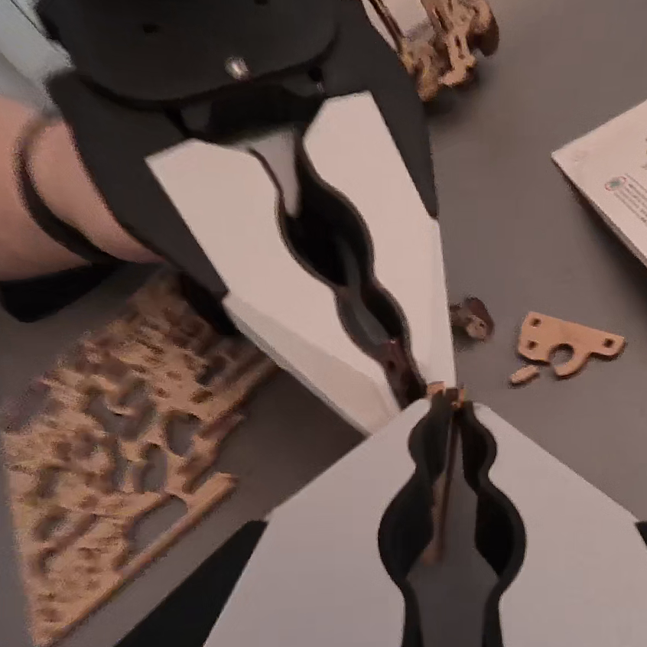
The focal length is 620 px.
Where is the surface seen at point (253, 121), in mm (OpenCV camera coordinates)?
(-17, -54, 200)

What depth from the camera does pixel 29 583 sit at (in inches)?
10.65

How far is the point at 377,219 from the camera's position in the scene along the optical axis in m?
0.177

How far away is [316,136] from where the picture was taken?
18.6cm

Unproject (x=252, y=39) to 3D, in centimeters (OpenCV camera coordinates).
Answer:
(-1.5, -7.2, 19.2)

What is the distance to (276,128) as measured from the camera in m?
0.206

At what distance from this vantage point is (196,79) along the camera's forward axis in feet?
0.612

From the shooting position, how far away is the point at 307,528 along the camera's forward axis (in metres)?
0.092

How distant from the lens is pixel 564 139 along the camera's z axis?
10.68 inches

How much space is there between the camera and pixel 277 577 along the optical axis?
0.083 meters
